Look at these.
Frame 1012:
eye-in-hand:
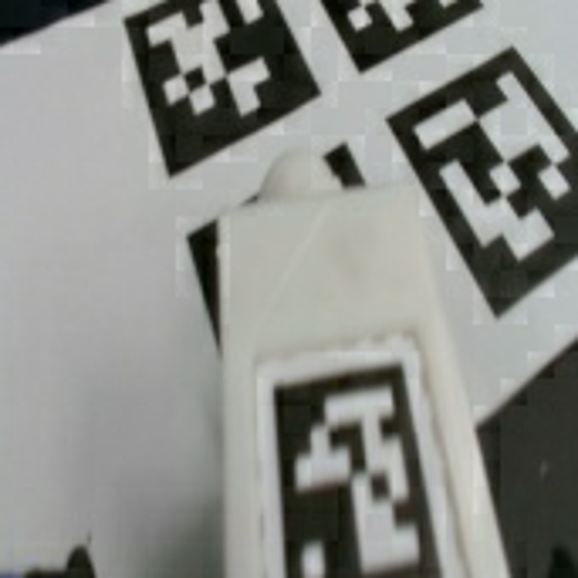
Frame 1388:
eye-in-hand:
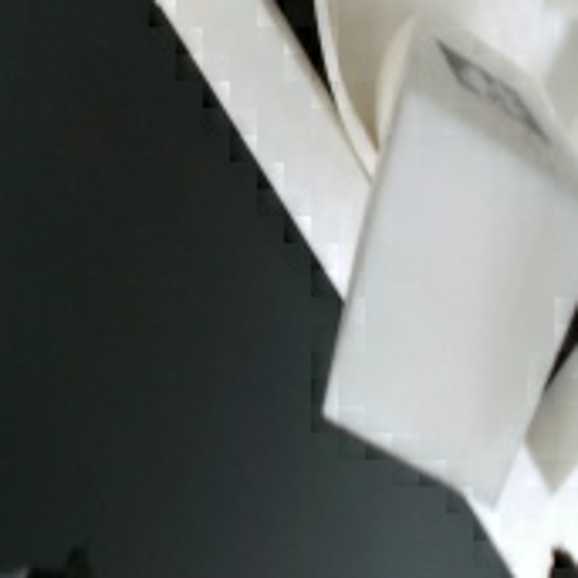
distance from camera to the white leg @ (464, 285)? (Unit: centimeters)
8.9 cm

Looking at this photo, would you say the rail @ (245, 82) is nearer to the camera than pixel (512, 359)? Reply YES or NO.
NO

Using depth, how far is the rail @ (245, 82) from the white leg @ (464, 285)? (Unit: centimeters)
8.6 cm

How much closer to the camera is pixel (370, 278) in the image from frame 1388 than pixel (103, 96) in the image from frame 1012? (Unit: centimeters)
7.4 cm

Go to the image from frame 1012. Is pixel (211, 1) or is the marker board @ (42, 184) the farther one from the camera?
pixel (211, 1)

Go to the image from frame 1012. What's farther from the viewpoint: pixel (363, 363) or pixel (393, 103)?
pixel (393, 103)

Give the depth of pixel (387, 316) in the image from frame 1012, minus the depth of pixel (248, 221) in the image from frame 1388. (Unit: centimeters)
-11.2 cm

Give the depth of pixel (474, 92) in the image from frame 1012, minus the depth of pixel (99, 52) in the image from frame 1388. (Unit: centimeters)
-2.5 cm

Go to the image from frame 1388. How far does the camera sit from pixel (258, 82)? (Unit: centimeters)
15.6 cm

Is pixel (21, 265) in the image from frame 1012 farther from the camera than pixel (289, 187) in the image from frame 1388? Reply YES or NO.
NO

